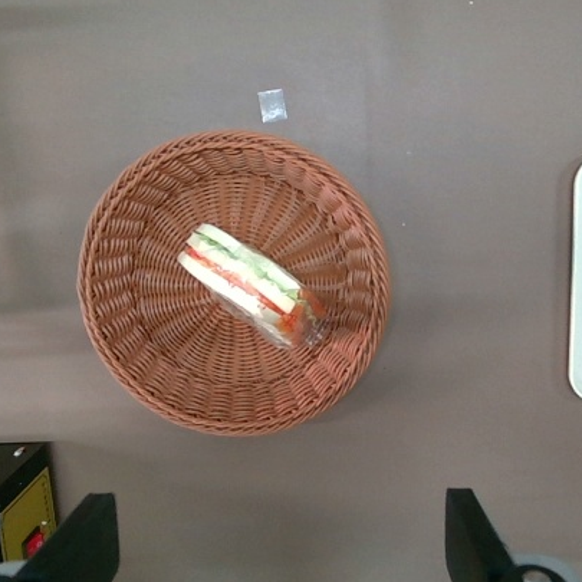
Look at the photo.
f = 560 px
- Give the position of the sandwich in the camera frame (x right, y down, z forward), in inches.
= [-2.3, -0.4, 18.8]
